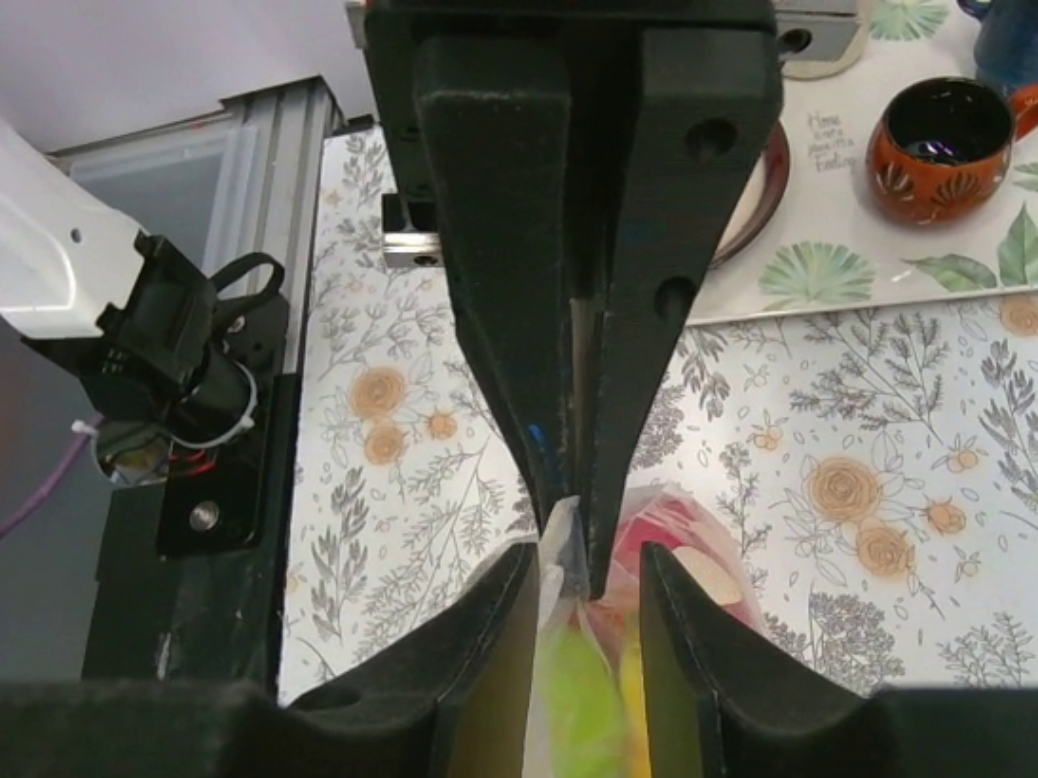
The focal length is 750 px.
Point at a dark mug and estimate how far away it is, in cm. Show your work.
Location: (942, 141)
Opposite edges: (894, 101), (1005, 177)
Span in pixels = sqrt((1005 - 894)^2 + (177 - 101)^2) = 135 px
Physical span: about 8.1 cm
Depth = focal length * physical span / span in pixels = 750 * 8.1 / 135 = 45.0 cm
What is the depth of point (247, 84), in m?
0.64
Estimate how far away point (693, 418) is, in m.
0.46
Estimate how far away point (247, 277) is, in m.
0.56
